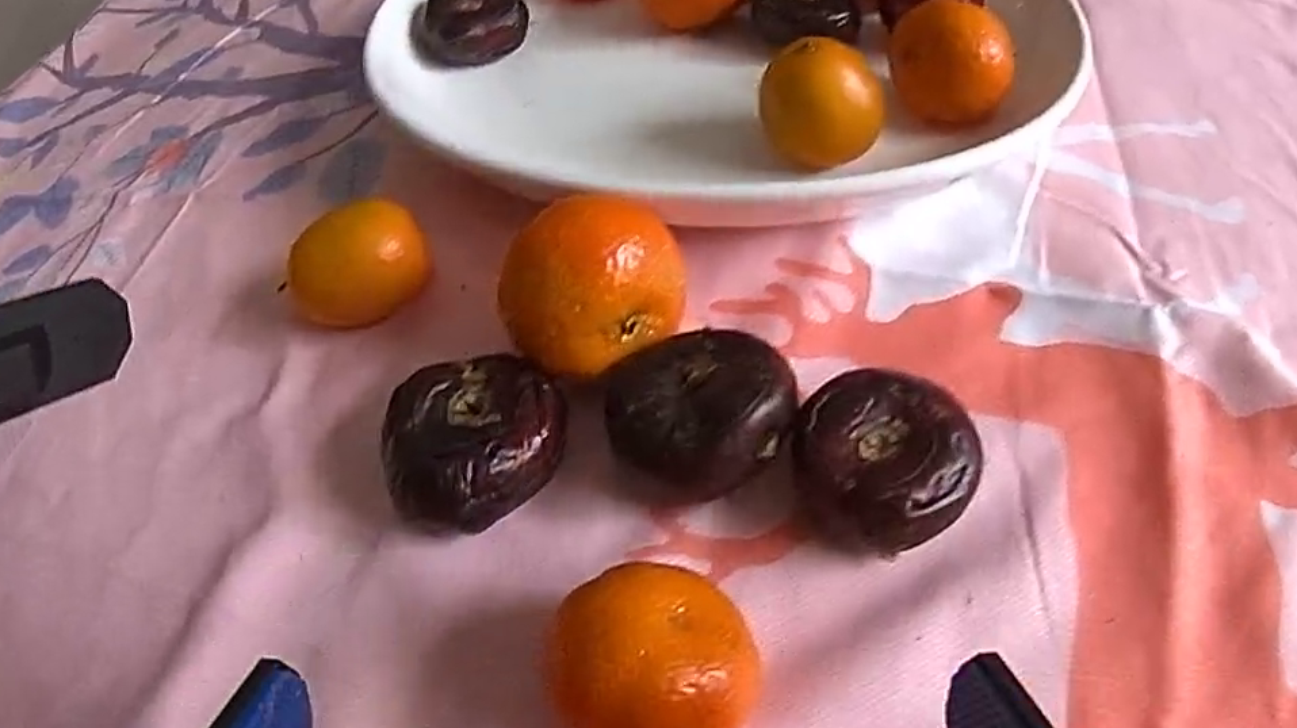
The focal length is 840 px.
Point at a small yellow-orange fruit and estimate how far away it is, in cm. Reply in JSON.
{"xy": [359, 263], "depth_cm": 21.0}
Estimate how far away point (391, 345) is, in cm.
22.1
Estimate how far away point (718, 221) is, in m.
0.21
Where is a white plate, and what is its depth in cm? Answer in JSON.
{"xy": [589, 148], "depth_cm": 25.3}
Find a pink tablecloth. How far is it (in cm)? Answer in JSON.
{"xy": [1257, 502], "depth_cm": 15.9}
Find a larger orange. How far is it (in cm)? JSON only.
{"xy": [589, 284], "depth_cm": 18.1}
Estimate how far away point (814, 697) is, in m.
0.15
